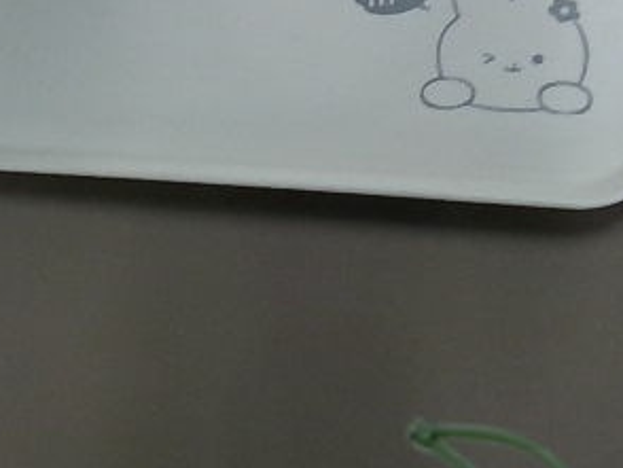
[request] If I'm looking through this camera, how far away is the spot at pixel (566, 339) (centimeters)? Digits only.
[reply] 33.3
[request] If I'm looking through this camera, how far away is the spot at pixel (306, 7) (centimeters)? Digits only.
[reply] 36.8
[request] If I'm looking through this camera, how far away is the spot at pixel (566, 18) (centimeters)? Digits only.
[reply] 34.9
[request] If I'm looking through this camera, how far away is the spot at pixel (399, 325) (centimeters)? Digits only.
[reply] 34.4
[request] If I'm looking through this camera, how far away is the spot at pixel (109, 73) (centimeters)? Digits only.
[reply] 37.9
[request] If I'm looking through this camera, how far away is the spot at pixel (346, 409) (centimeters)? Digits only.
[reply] 34.3
